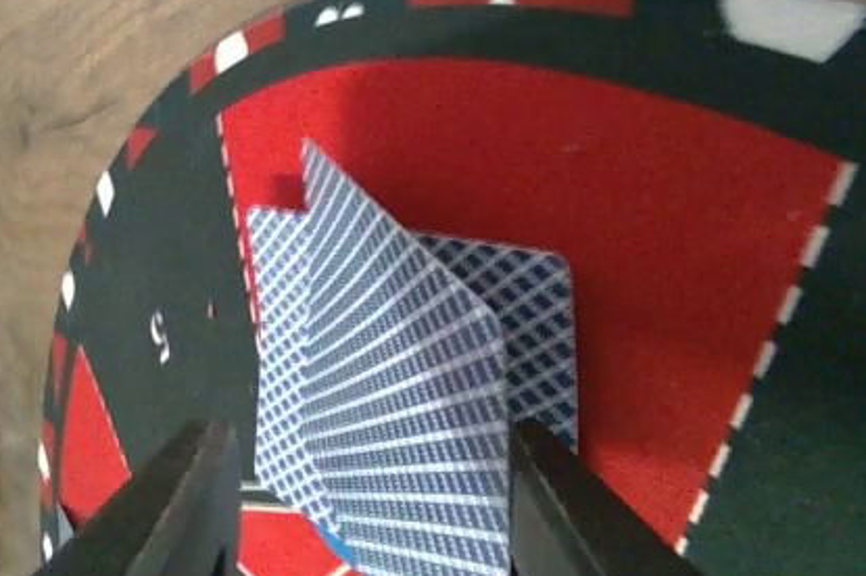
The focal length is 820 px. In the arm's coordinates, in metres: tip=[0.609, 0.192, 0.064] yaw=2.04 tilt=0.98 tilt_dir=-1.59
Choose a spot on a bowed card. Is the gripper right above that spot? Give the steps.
Bowed card: at (405, 422)
Going straight down, the gripper lands at: (478, 429)
Gap right in the image ≈ -0.017 m
Gap up in the image ≈ -0.004 m
Image right, in the arm's axes = (cos(yaw), sin(yaw)) = (cos(2.04), sin(2.04)) = (-0.452, 0.892)
Image up, in the arm's axes = (-sin(yaw), cos(yaw)) = (-0.892, -0.452)
Move = gap right · image right + gap up · image up = -0.017 · (-0.452, 0.892) + (-0.004) · (-0.892, -0.452) = (0.011, -0.013) m
Goal = tip + move = (0.609, 0.192) + (0.011, -0.013) = (0.620, 0.179) m
Distance to move = √(0.011² + (-0.013)²) = 0.017 m
Lined up (within 0.02 m)? 0.017 < 0.02, so yes
